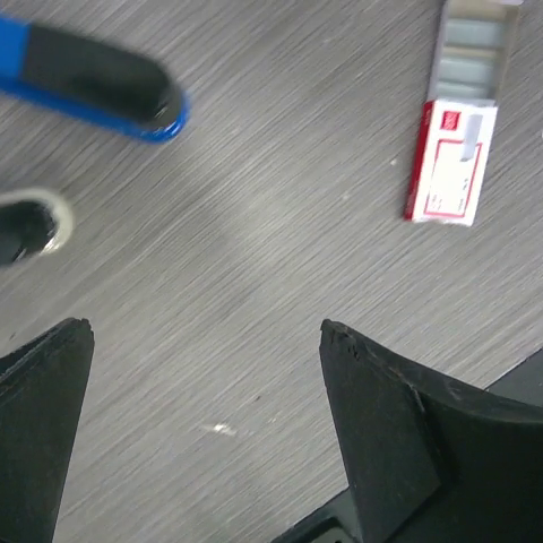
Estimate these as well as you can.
The separation between the fingertips and the blue stapler measures 111 mm.
